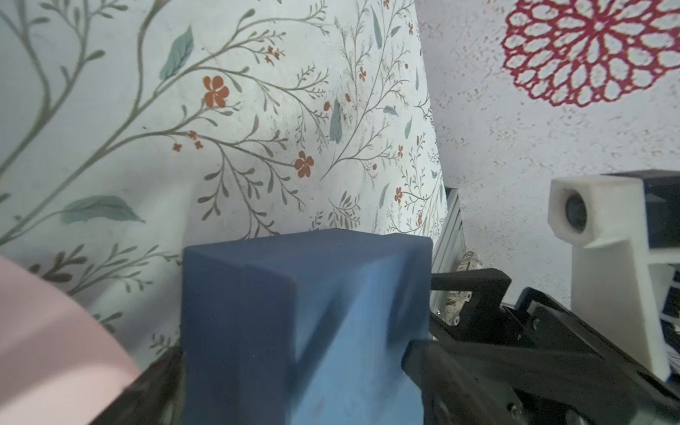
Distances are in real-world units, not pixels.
I'd like to know the distance between the spot at (46,13) and the spot at (283,57). Say it as you would aloud.
Five inches
I'd like to know the distance between the spot at (0,68) and the spot at (459,135). Say it as you would aloud.
Twenty inches
I'd like to know the distance between the spot at (452,68) and the spot at (535,333). Say it as you would aloud.
Fourteen inches
Estimate how far from the lens the spot at (0,68) is. Say it as you would aloud.
Three inches
Estimate the distance from the camera to the spot at (452,68). Say it as you would aloud.
Sixteen inches
farther from camera: the spot at (535,333) or the spot at (46,13)?
The spot at (535,333)
Looking at this photo, what's the depth of the spot at (283,57)? Say it as you would aloud.
Seven inches
